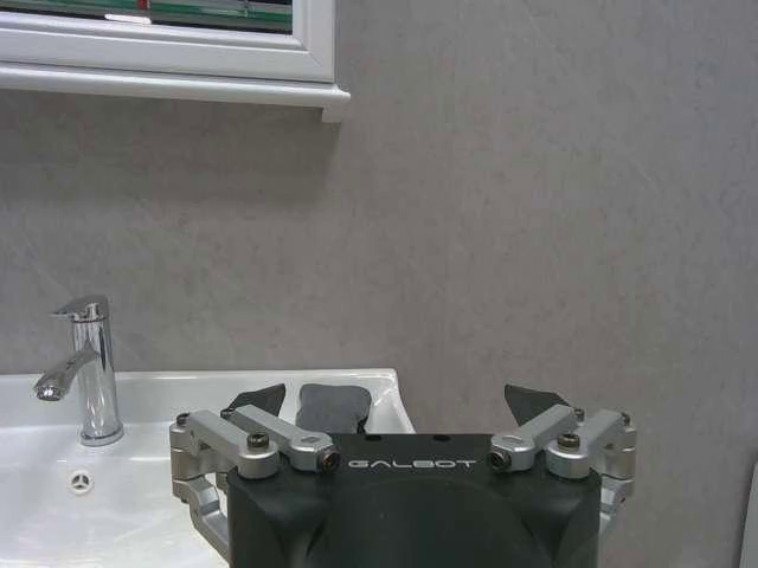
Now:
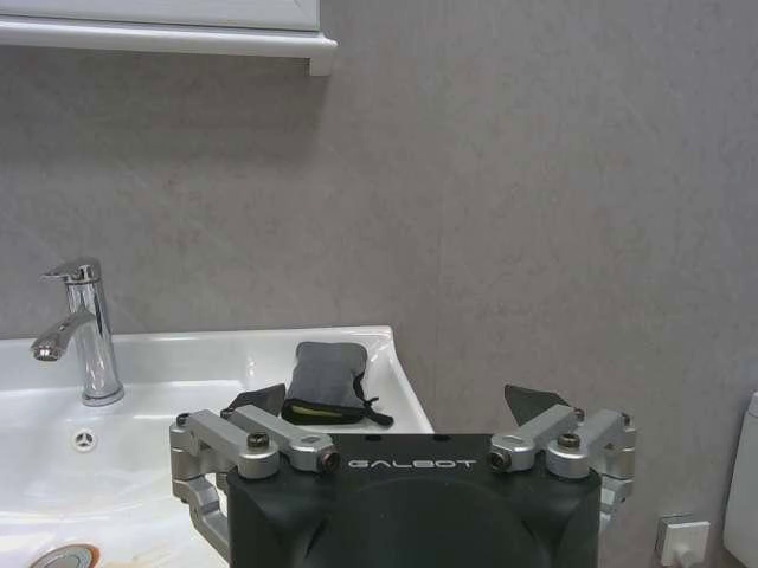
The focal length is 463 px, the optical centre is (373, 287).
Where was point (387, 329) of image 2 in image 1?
[392, 372]
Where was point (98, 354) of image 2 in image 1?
[100, 391]
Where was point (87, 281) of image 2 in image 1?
[93, 318]
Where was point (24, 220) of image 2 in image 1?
[34, 256]
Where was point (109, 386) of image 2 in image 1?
[109, 425]
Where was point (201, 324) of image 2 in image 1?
[205, 363]
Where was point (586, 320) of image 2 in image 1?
[591, 366]
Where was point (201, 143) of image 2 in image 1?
[213, 185]
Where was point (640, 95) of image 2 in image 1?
[642, 147]
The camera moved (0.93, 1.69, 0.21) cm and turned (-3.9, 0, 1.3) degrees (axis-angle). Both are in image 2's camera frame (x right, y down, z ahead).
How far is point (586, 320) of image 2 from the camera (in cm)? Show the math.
Same point in image 1: (591, 366)
Lens distortion: small
Corrected for the turn = (591, 366) rotated by (3.9, 0, -1.3) degrees = (590, 329)
Shift in y = 329 − 320 = 9 px, too small to triangulate
Estimated depth ≈ 77.7 cm
